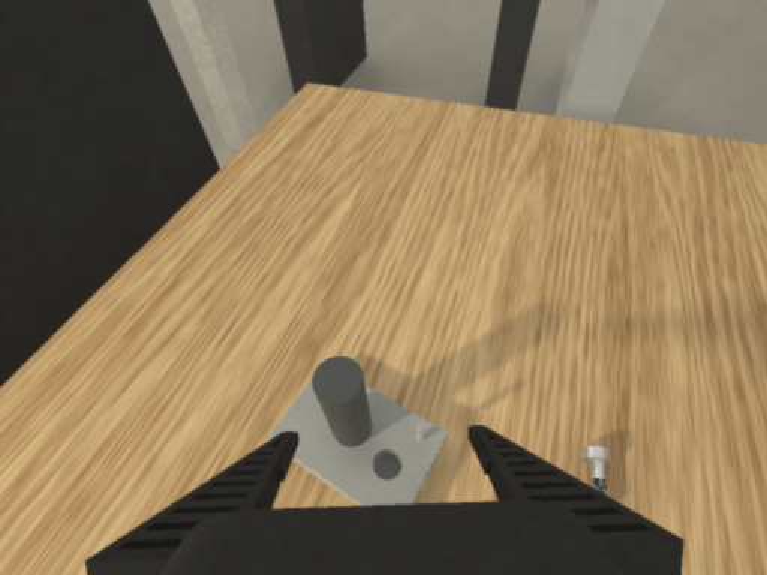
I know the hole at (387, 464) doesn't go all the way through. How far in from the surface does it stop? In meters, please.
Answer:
0.01 meters
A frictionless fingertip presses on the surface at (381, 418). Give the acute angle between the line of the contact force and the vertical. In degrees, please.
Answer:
0 degrees
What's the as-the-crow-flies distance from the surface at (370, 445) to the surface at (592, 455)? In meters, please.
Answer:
0.13 meters
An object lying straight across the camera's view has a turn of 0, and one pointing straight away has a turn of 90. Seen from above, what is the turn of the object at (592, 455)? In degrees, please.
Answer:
79 degrees
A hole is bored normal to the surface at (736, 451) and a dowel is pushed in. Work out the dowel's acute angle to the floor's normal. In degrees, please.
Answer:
0 degrees
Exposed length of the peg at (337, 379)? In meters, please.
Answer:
0.07 meters
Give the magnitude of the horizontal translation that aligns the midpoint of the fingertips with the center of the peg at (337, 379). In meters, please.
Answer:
0.04 meters
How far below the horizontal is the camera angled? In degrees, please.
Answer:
52 degrees
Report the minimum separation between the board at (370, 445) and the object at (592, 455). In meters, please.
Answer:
0.08 meters
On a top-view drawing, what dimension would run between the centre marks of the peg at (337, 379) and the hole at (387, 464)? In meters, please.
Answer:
0.03 meters
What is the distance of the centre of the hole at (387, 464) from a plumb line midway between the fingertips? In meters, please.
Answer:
0.01 meters
